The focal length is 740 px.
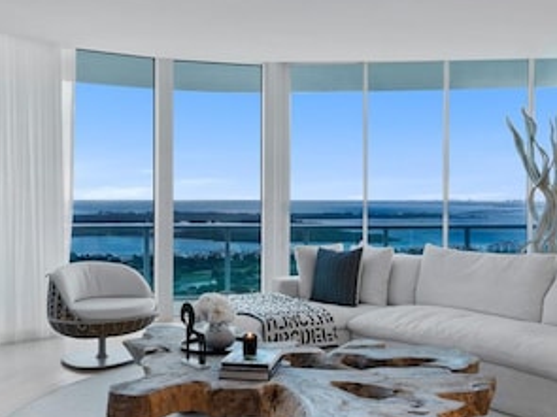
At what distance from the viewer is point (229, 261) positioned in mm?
7925

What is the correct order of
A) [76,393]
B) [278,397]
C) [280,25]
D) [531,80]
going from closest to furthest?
[278,397] < [76,393] < [280,25] < [531,80]

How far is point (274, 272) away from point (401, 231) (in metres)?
1.43

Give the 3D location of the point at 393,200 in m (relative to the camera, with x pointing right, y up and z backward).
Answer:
(1.20, 0.08, -7.72)

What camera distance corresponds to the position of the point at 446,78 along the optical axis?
7513 mm

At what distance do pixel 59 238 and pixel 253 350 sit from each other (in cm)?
355

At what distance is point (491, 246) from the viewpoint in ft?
24.9

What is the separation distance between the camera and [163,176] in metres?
7.19

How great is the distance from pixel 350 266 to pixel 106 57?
12.0 ft

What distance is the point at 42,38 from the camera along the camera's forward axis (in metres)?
6.23

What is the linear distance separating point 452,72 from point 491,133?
0.75 metres

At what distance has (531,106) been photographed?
7.33m

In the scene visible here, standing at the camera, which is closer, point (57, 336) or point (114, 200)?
point (57, 336)

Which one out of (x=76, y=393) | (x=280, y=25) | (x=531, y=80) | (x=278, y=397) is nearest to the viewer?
(x=278, y=397)

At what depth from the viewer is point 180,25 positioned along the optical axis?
5.59m

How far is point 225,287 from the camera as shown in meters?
8.00

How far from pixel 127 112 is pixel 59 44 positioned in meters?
1.85

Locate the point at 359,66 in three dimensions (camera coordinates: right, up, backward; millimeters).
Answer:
(839, 1457, -7631)

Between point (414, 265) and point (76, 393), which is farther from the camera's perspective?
point (414, 265)

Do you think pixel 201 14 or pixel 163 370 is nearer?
pixel 163 370

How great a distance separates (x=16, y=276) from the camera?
6294 mm

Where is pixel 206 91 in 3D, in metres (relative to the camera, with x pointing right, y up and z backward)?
(-0.75, 1.23, -7.87)

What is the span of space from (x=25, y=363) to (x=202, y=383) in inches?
105
